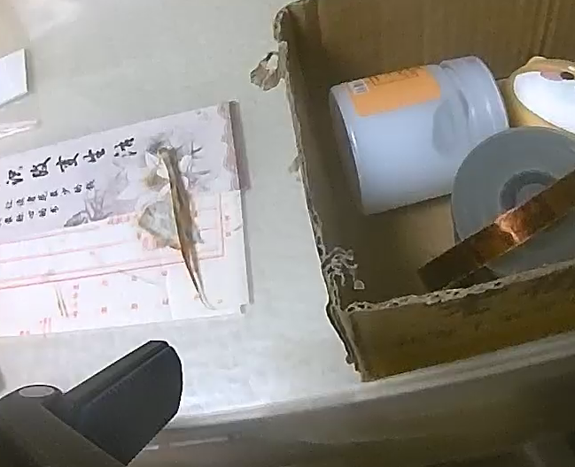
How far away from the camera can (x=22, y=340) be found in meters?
0.285

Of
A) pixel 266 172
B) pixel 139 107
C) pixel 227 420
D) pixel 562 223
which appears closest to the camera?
pixel 562 223

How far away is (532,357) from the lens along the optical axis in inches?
9.71

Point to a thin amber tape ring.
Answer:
(522, 220)

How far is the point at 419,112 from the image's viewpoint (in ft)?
0.777

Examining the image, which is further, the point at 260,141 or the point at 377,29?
the point at 260,141

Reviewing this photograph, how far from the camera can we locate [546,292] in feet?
0.655

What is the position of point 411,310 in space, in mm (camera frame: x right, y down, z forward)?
(36, 23, 193)

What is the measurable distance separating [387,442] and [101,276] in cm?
14.7

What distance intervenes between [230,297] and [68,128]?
0.136m

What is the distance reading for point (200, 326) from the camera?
10.86 inches

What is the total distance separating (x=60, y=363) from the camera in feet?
0.908

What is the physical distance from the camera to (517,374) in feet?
0.820

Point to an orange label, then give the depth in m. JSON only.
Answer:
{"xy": [395, 92], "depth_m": 0.241}

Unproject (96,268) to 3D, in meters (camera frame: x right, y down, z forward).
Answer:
(-0.089, 0.017, 0.295)

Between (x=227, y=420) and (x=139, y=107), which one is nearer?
(x=227, y=420)

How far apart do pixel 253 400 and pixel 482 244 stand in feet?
0.384

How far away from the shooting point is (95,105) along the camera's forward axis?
341 mm

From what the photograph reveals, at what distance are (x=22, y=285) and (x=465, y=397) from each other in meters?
0.207
